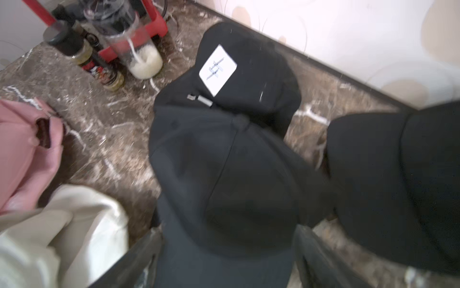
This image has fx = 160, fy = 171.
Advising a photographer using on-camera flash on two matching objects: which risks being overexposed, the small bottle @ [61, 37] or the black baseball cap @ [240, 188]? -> the black baseball cap
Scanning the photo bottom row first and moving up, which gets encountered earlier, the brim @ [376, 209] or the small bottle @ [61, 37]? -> the brim
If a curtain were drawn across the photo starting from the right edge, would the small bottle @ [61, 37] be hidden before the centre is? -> no
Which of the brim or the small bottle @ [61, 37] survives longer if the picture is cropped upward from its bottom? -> the small bottle
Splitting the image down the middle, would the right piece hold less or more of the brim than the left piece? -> more
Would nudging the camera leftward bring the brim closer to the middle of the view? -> no
